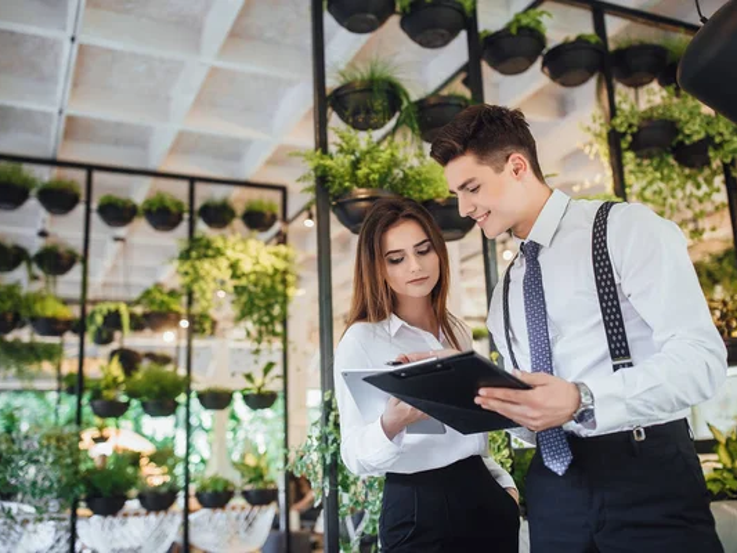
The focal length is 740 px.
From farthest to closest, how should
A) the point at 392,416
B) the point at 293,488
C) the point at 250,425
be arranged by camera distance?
the point at 293,488, the point at 250,425, the point at 392,416

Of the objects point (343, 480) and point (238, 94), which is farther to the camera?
point (238, 94)

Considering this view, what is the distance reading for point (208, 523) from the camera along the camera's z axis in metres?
5.60

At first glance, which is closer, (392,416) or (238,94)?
(392,416)

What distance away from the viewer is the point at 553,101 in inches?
238

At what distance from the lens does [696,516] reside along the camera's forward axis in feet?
4.58

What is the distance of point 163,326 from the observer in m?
6.83

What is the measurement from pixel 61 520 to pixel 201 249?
2.50 meters

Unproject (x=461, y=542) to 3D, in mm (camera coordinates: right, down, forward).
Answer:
(233, 669, 1861)

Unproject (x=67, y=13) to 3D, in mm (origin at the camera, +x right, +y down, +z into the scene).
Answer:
(-1870, -1634, 4603)

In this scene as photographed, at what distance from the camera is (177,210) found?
6719mm

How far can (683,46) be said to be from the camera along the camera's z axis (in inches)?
175

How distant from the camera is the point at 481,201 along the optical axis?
172cm

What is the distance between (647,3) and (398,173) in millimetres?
2304

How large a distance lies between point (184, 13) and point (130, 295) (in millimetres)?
7706

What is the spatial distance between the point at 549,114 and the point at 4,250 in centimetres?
526

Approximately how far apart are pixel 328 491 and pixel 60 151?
479 cm

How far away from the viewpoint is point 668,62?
14.6 feet

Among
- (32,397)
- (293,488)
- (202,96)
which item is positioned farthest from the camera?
(32,397)

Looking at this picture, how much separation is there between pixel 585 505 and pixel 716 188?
3.73 m

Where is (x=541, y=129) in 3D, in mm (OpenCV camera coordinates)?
(1497, -1275, 6403)

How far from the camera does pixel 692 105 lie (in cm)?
433

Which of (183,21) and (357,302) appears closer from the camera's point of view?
(357,302)
